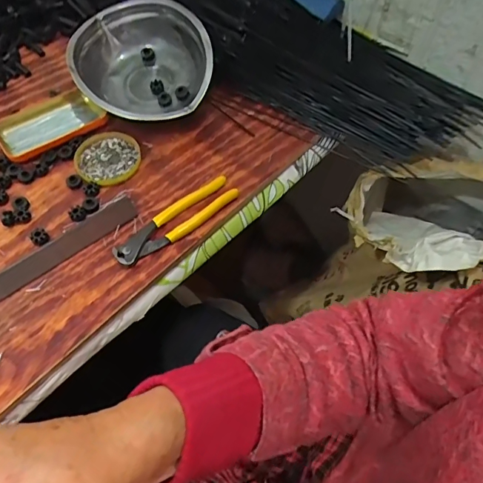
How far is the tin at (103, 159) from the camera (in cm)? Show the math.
Edges: (73, 159), (141, 159)
Real size parallel to the image plane ≈ 8.9 cm
Size in the image = 141 - 73 = 68 px
Focal length ≈ 440 px
Depth = focal length * real size / size in the image = 440 * 8.9 / 68 = 57.6 cm
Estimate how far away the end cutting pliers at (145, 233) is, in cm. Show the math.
Edges: (121, 263), (233, 188)
Real size parallel to the image plane ≈ 16.0 cm
Size in the image = sqrt((233 - 121)^2 + (263 - 188)^2) = 135 px
Depth = focal length * real size / size in the image = 440 * 16.0 / 135 = 52.1 cm
